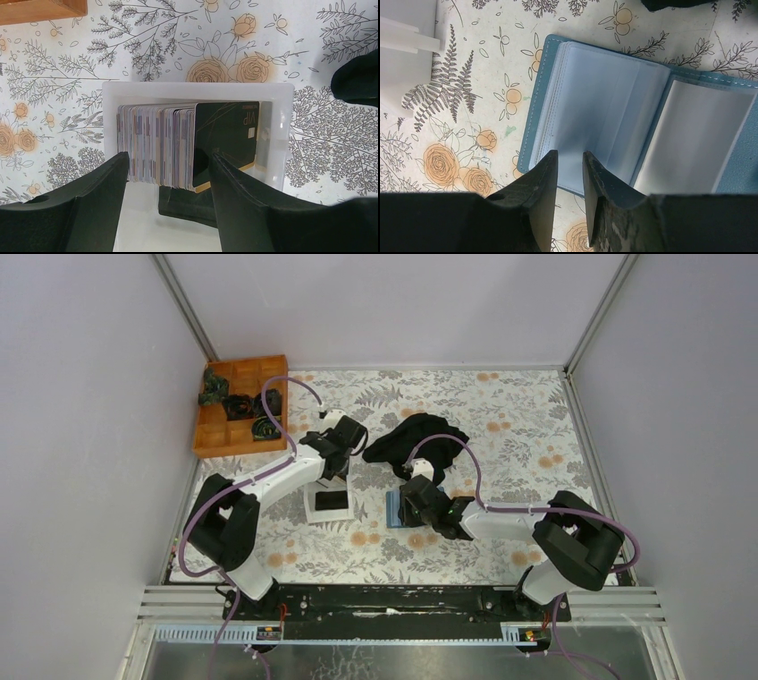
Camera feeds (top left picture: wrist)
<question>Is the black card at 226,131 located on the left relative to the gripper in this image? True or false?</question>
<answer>false</answer>
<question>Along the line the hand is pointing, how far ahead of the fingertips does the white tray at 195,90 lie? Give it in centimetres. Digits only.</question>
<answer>2.5</answer>
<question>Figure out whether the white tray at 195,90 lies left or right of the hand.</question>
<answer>right</answer>
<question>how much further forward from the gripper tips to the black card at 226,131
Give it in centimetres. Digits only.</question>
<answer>1.5</answer>
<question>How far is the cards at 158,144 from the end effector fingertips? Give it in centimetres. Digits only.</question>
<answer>1.1</answer>
